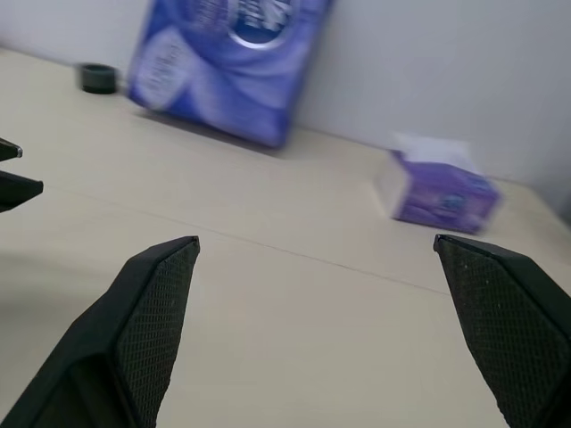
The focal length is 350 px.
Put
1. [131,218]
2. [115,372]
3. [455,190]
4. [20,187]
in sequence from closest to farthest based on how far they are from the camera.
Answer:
[115,372], [20,187], [131,218], [455,190]

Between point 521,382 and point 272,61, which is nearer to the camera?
point 521,382

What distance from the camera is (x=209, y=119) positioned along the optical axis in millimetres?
507

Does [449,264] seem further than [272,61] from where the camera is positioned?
No

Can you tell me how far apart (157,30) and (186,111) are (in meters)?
0.125

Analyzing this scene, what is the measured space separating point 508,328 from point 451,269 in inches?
1.07

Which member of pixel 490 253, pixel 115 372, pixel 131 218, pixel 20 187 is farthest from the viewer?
pixel 131 218

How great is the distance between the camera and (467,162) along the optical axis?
46.0 cm

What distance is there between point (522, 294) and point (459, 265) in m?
0.025

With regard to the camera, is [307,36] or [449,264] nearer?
[449,264]

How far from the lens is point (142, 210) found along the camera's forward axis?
0.320 metres

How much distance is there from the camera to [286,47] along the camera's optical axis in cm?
49.3

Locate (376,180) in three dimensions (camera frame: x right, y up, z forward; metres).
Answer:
(0.140, 0.050, 0.515)

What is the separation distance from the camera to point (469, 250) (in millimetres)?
87

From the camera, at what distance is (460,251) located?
9.2cm

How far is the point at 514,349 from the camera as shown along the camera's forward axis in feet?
0.226

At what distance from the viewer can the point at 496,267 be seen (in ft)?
0.250

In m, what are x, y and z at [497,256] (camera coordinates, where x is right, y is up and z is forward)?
(0.048, -0.009, 0.077)

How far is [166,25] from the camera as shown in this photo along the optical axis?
509 mm

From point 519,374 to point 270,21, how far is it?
527 mm

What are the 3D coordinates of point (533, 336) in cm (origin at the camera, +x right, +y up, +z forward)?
(4.6, -2.2, 6.4)

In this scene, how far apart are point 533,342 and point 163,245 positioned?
3.24 inches

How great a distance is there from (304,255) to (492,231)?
298mm
